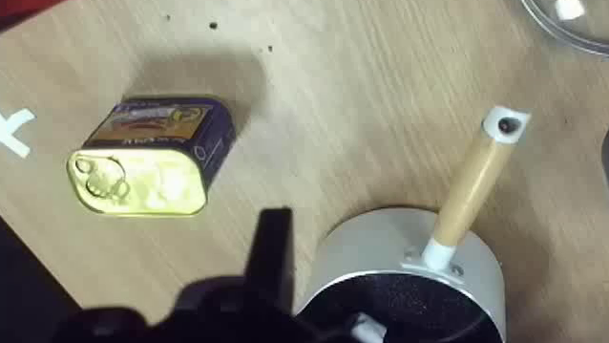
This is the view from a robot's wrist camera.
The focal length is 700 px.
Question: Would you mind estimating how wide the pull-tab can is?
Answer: 10.7 centimetres

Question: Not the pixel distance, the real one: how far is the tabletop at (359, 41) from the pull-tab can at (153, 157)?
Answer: 16.2 centimetres

